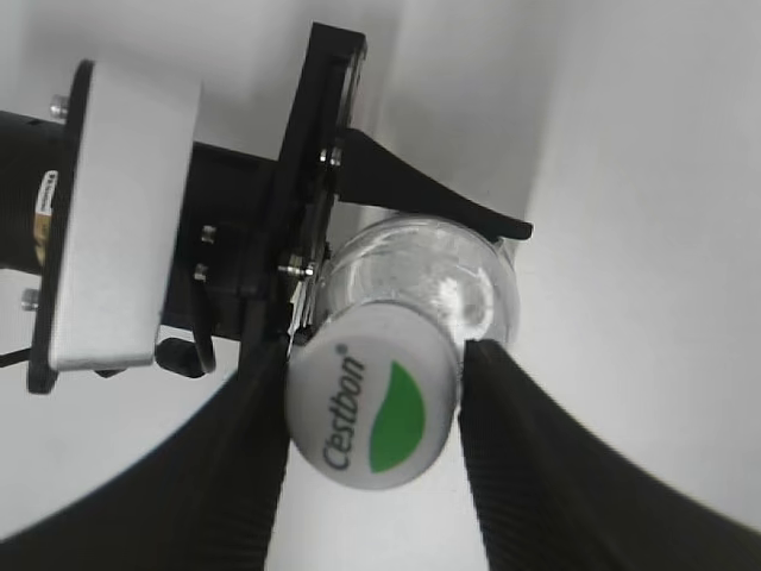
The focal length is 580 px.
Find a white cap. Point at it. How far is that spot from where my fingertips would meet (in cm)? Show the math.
Where the fingertips would meet: at (377, 386), depth ≈ 12.1 cm
White cap: at (371, 389), depth ≈ 10.0 cm
Ahead = object depth - fingertip depth = 10.0 - 12.1 = -2.1 cm
Right of the fingertips ≈ -0.1 cm
Down from the fingertips ≈ -0.4 cm
Straight-line distance = sqrt(ahead^2 + right^2 + down^2) = sqrt((-2.1)^2 + (-0.1)^2 + (-0.4)^2) = 2.1 cm
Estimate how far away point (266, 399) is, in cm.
9.7
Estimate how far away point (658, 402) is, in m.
0.266
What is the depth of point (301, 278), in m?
0.183
